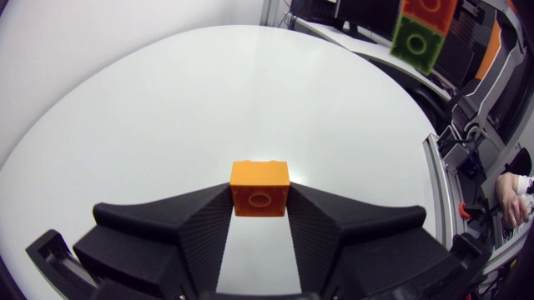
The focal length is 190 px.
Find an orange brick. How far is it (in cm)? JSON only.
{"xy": [260, 177], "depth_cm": 9.5}
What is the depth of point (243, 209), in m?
0.101
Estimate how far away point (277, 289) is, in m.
0.144
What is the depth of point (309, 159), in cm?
27.0
